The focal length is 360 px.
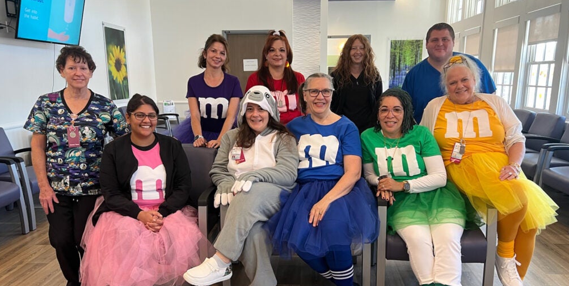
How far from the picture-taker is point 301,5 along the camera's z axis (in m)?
6.02

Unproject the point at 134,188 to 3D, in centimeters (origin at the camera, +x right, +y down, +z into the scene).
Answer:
(-90, 27, 214)

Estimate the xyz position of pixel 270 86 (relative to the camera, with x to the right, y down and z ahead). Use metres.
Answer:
(-0.11, -0.44, 2.82)

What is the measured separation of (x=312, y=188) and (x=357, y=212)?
326 mm

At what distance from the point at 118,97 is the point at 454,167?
16.8ft

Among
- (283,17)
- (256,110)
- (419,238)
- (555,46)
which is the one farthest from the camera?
(283,17)

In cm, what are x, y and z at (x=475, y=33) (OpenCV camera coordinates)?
(411, -235, 766)

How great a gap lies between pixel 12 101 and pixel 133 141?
2.64m

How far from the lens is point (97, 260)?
1.86m

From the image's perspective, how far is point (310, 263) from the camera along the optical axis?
2.09 m

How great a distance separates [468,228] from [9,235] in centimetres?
381

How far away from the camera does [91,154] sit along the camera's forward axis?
213 cm

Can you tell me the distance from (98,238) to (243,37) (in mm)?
5419

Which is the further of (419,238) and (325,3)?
(325,3)

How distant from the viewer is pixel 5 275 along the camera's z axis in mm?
2592

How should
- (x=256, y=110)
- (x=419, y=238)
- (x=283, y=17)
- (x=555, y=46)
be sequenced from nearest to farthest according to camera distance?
(x=419, y=238) < (x=256, y=110) < (x=555, y=46) < (x=283, y=17)

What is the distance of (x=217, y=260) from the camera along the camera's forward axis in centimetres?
195

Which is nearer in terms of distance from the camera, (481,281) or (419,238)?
(419,238)

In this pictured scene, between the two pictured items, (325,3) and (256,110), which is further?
(325,3)

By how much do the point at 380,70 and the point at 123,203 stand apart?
8278 millimetres

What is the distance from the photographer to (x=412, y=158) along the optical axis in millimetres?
2199

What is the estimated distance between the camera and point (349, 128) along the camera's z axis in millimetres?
2294

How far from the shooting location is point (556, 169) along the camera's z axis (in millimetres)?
3513
